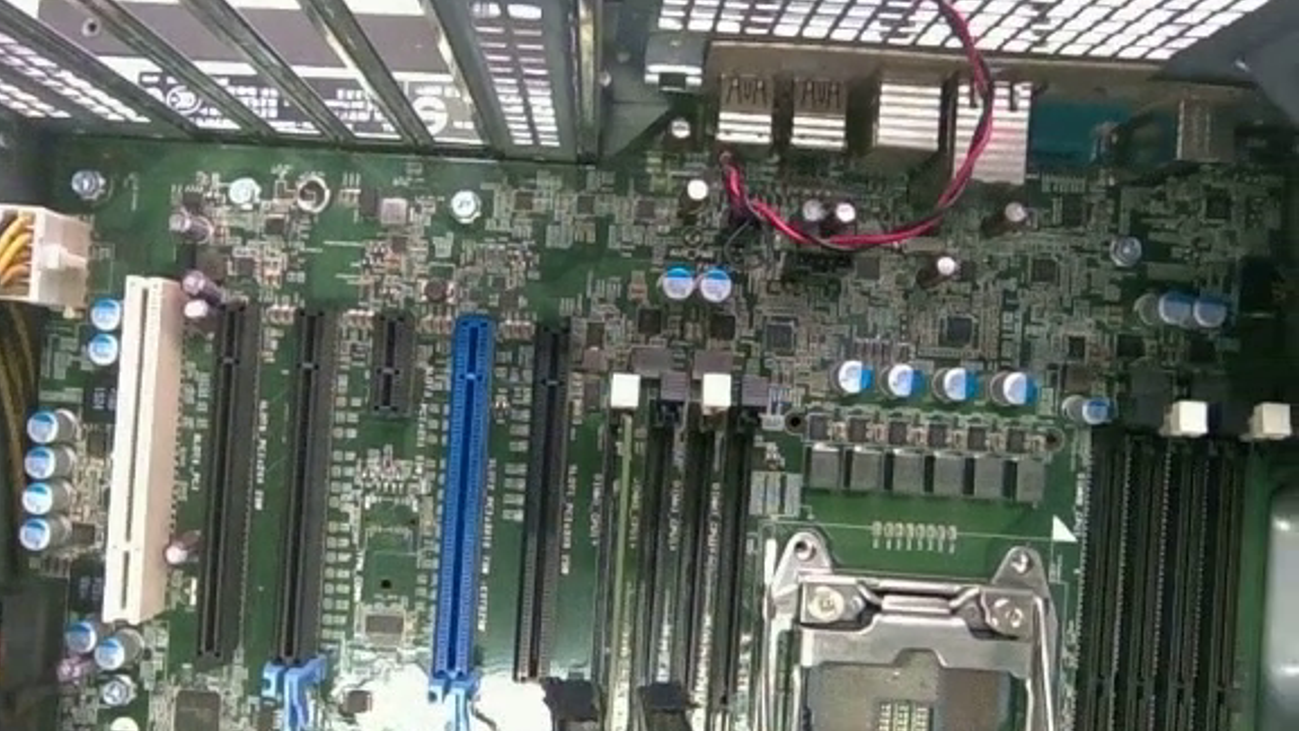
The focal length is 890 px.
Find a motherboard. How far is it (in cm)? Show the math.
Pixel: (438, 436)
Edges: (44, 522), (1133, 531)
Size in pixels = √((1133 - 44)² + (531 - 522)²) = 1089 px
Physical size ≈ 28.1 cm
Depth = focal length · physical size / size in pixels = 890 · 28.1 / 1089 = 23.0 cm
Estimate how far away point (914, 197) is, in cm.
22.7
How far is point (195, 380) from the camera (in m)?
0.232
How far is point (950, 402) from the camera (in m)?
0.228
